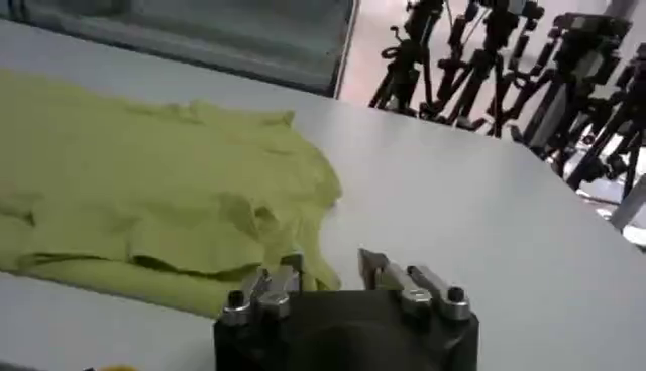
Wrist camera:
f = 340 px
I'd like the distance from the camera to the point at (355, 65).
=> 138.8 cm
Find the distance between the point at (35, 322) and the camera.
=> 18.2 cm
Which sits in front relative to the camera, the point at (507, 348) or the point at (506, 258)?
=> the point at (507, 348)
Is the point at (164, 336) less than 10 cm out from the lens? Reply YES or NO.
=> NO
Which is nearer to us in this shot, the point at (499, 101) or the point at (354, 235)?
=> the point at (354, 235)
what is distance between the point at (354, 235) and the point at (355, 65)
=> 122.5 cm
